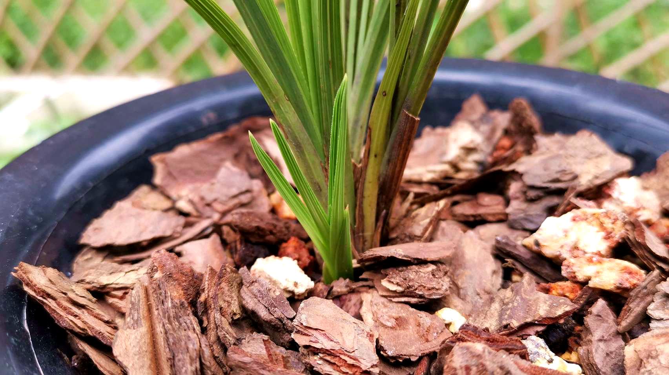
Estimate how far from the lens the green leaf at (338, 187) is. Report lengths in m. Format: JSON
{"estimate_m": 0.193}
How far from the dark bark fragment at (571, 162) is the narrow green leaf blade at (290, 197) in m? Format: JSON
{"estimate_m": 0.133}
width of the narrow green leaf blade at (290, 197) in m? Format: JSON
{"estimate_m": 0.005}
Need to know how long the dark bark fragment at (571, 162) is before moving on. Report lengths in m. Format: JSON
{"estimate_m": 0.054}
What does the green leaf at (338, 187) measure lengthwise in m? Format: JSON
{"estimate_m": 0.065}
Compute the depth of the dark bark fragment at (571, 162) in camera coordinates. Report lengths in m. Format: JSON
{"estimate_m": 0.260}
